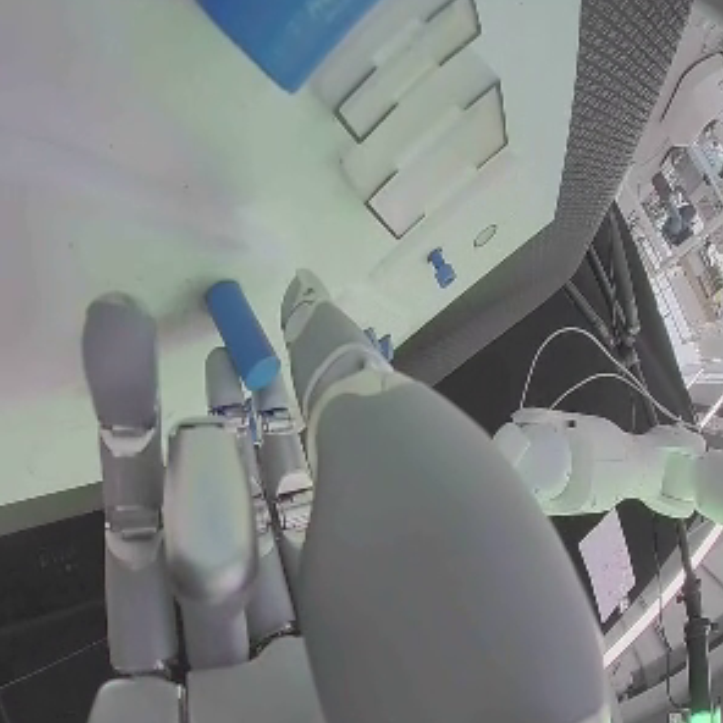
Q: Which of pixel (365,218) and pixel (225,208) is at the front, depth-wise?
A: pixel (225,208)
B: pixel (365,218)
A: A
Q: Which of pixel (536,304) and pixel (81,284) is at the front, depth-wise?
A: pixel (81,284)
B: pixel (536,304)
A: A
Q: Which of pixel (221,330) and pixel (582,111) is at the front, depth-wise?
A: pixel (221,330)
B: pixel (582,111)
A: A
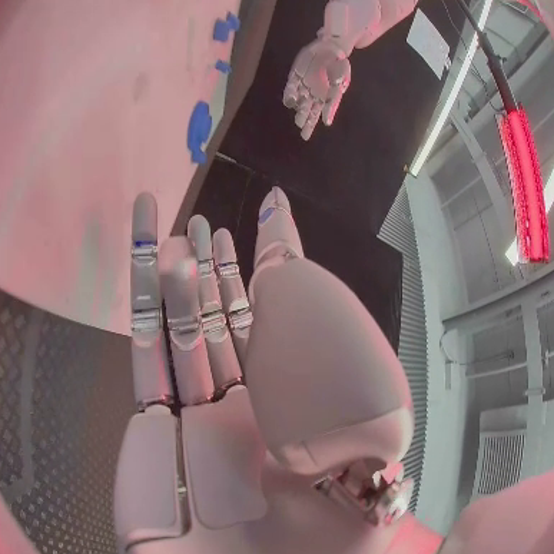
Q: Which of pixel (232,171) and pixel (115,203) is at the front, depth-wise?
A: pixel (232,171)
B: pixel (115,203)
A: B
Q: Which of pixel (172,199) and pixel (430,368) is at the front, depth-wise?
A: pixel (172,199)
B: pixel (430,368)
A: A
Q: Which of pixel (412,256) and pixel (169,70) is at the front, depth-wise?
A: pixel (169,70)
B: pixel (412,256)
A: A
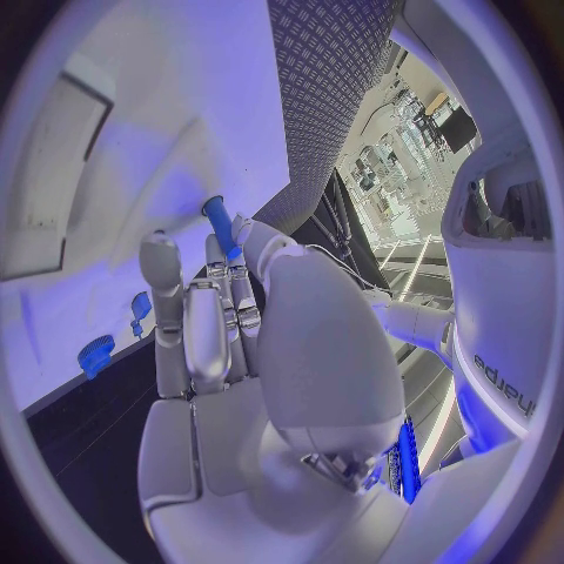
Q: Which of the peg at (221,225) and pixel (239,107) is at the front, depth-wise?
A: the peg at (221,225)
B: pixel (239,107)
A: B
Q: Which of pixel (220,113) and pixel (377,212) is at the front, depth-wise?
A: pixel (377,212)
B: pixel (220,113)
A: B
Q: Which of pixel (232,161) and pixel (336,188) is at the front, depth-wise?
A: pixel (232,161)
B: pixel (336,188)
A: A
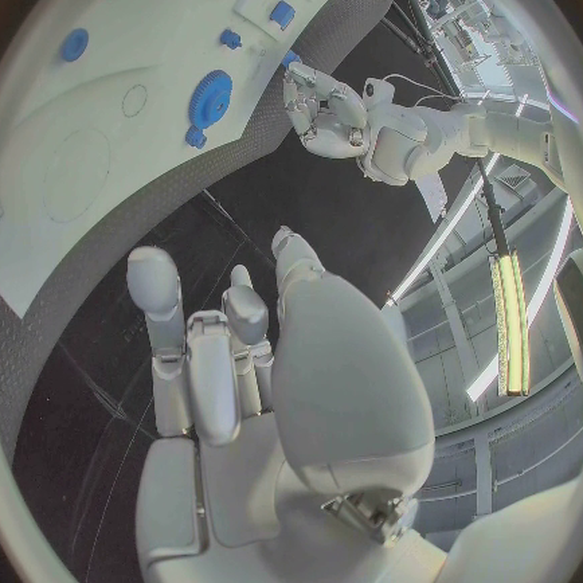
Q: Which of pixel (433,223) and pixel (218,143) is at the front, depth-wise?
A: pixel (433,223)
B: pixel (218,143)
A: B
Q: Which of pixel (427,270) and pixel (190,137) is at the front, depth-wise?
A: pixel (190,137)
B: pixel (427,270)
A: A
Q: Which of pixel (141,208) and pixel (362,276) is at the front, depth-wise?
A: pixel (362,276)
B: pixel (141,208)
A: B
